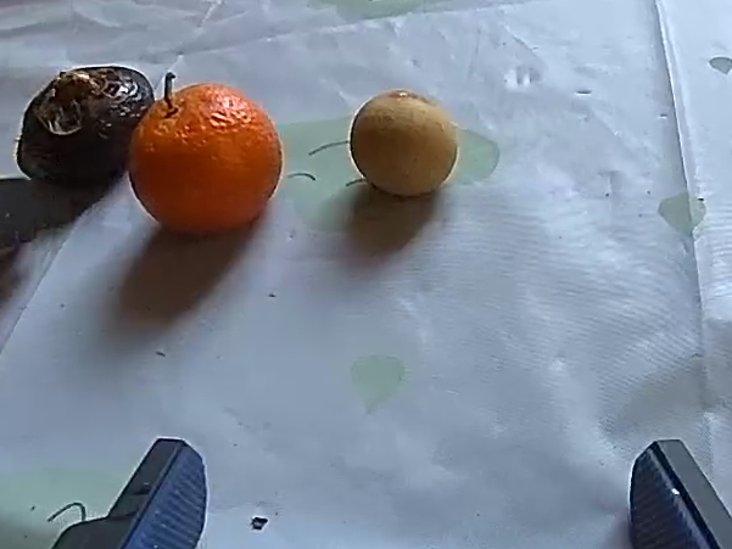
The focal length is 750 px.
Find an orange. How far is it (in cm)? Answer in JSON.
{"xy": [208, 156], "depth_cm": 16.9}
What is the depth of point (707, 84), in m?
0.19
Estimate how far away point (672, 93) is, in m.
0.19
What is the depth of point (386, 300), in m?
0.16
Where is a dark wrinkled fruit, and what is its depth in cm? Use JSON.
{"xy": [79, 123], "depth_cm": 20.6}
